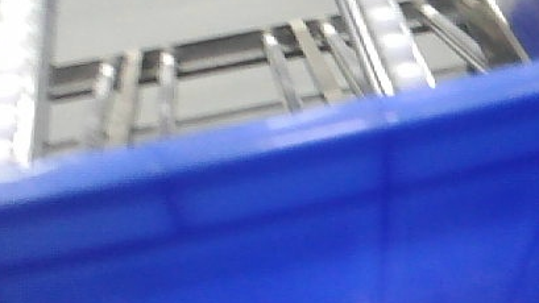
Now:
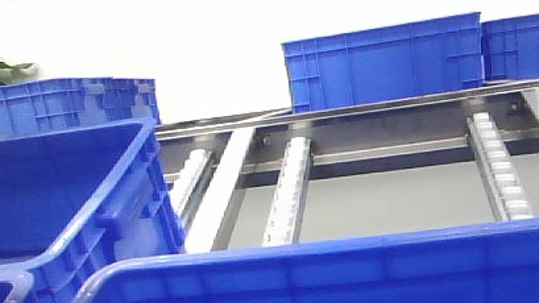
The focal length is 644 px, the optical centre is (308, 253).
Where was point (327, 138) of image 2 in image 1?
out of view
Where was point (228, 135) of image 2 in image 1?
out of view
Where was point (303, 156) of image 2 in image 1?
out of view
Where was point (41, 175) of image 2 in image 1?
out of view
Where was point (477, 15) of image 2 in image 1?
out of view
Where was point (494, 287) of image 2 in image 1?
[398, 213]
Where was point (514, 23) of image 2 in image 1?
out of view
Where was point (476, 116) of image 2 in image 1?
out of view
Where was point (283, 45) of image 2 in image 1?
out of view
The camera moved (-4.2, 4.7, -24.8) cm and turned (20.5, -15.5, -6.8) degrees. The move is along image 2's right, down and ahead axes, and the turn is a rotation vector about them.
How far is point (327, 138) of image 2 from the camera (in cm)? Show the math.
Match in image 1: out of view, so can't triangulate
Depth by eye ≈ 108.1 cm
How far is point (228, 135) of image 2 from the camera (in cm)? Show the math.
Match in image 1: out of view, so can't triangulate
Depth by eye ≈ 109.4 cm
